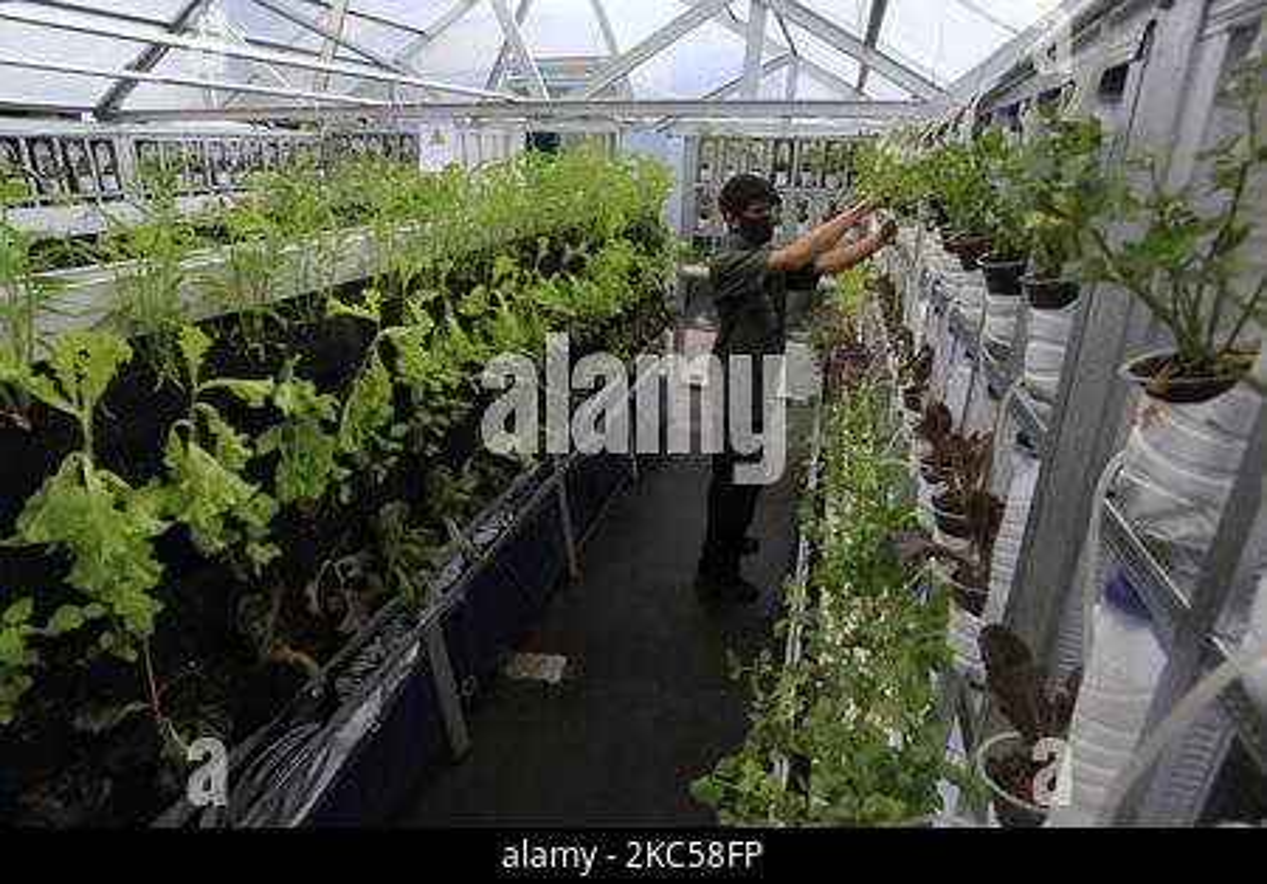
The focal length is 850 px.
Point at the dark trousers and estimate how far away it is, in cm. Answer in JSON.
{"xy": [727, 516], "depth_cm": 358.2}
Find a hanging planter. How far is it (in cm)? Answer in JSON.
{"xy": [1183, 451], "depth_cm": 91.5}
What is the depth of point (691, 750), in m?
2.820
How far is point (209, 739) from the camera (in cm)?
174.6
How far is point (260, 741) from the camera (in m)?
1.933
